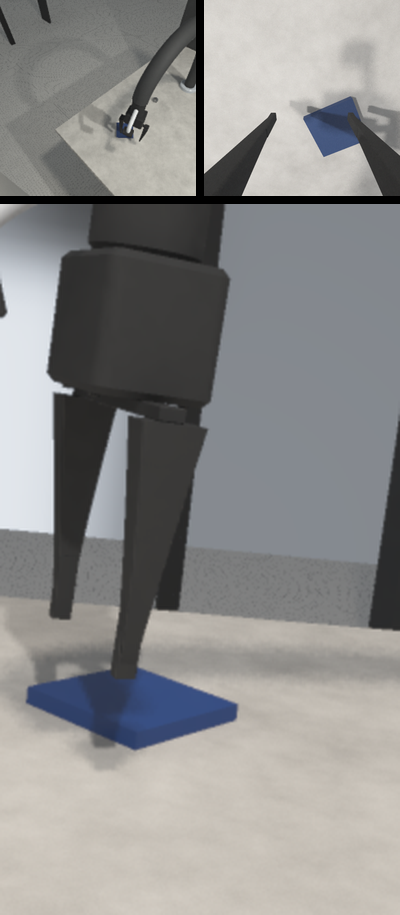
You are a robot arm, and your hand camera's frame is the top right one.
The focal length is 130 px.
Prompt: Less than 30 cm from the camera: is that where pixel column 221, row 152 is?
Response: Yes

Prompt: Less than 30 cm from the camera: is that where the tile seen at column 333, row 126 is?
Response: Yes

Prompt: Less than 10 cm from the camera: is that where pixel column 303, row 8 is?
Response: No

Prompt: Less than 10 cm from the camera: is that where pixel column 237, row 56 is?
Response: No

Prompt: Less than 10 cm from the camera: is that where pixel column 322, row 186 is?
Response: No

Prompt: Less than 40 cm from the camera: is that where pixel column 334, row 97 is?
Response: Yes

